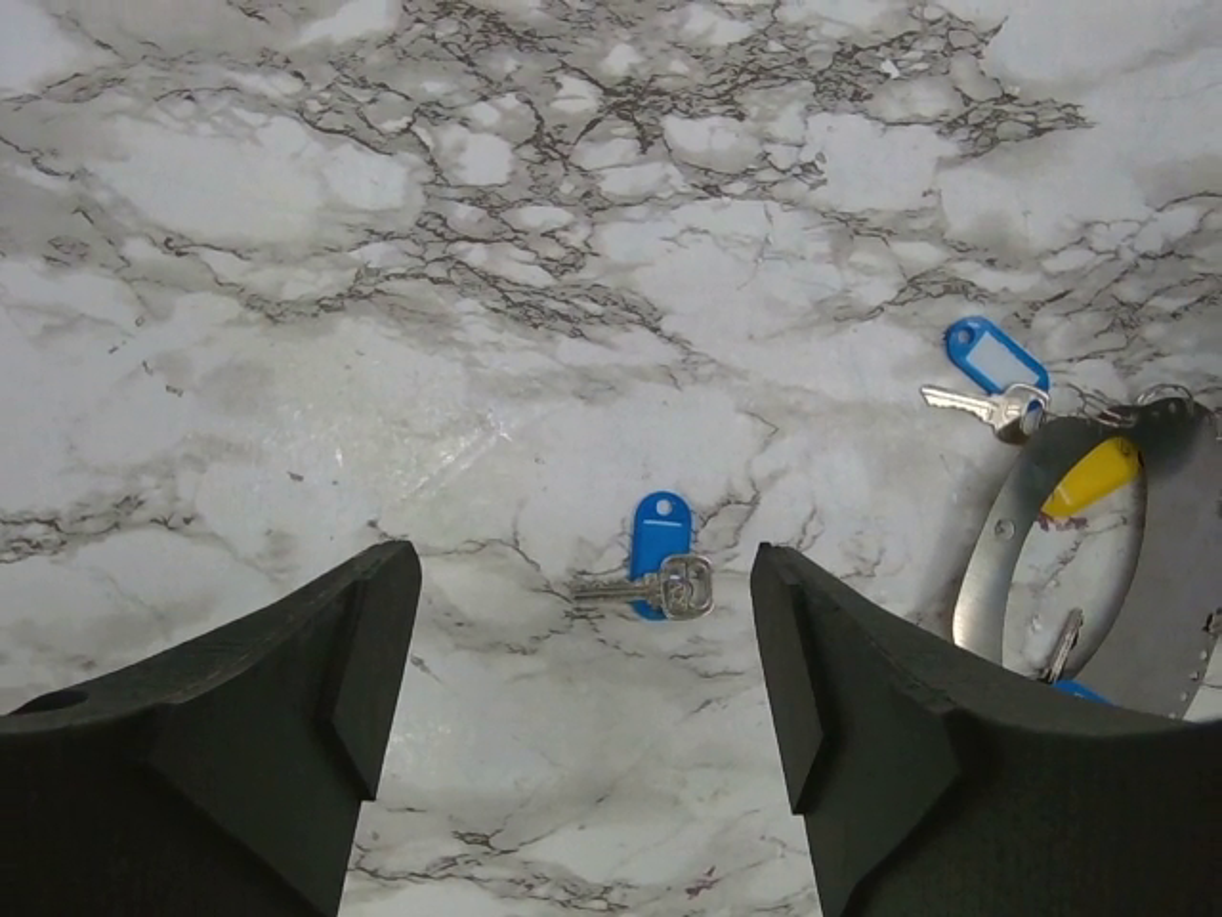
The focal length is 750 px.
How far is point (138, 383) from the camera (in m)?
0.272
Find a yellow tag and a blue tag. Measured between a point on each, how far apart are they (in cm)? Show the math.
Yellow tag: pixel (1110, 467), depth ≈ 30.3 cm
Blue tag: pixel (982, 348), depth ≈ 30.4 cm
Difference in the image plane ≈ 7.1 cm
Depth difference = 30.4 − 30.3 = 0.1 cm
Total distance = √(difference in the image plane² + depth difference²) = √(7.1² + 0.1²) = 7.1 cm
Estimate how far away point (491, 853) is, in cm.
27.7
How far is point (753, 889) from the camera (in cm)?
28.7
